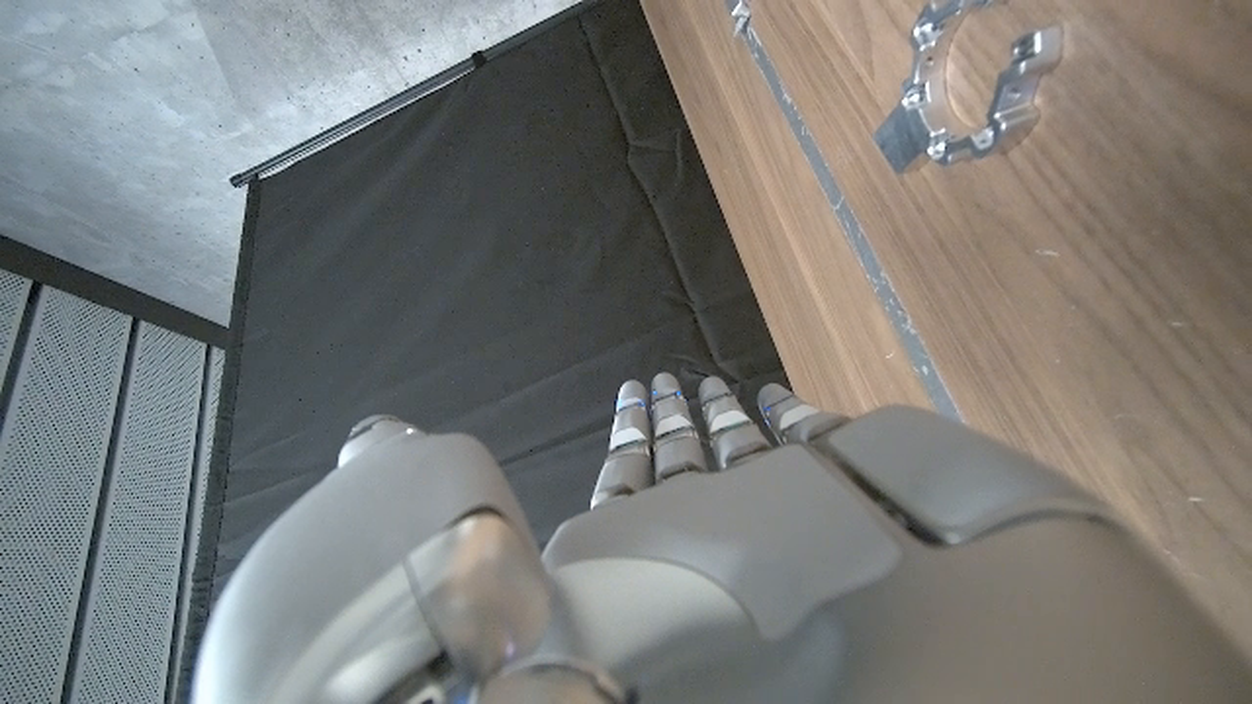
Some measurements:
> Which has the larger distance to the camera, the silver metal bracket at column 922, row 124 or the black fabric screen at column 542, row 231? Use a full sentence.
As for the silver metal bracket at column 922, row 124 and the black fabric screen at column 542, row 231, the farther away is the black fabric screen.
